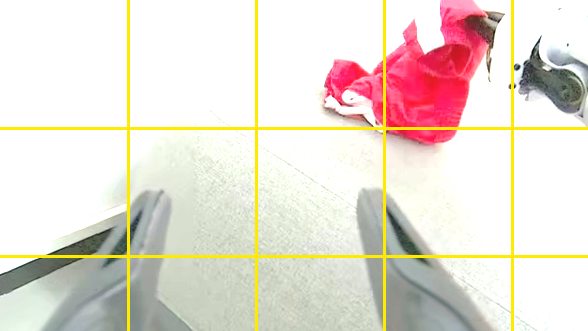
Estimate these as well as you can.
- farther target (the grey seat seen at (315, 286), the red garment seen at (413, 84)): The red garment
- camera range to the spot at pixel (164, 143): 50.5 centimetres
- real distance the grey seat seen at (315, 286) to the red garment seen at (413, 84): 22.6 centimetres
